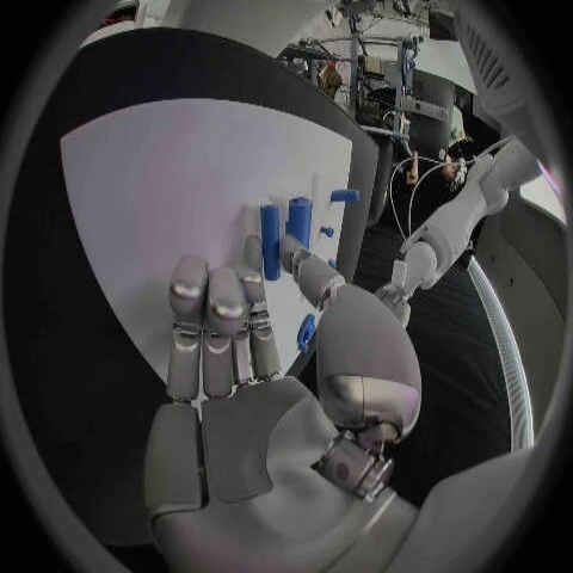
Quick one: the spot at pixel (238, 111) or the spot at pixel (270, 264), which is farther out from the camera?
spot at pixel (270, 264)

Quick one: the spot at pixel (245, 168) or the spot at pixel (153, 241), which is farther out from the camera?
spot at pixel (245, 168)

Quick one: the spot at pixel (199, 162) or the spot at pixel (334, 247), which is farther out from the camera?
spot at pixel (334, 247)

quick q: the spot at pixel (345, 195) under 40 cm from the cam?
Yes

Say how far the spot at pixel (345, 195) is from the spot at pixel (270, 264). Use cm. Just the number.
15.9

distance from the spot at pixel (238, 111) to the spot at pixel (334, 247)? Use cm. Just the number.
30.4

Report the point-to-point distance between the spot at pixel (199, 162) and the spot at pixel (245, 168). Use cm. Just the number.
3.9

